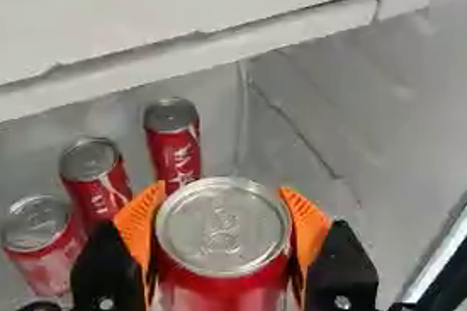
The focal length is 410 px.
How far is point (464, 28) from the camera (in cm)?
27.4
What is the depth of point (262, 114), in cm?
60.2
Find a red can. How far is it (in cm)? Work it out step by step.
Pixel: (221, 228)
Edge pixels: (162, 297), (284, 297)
Apparent size = 284 - 162 = 122 px
True size ≈ 4.7 cm
Depth = focal length · true size / apparent size = 410 · 4.7 / 122 = 15.8 cm
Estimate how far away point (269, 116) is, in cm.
58.4
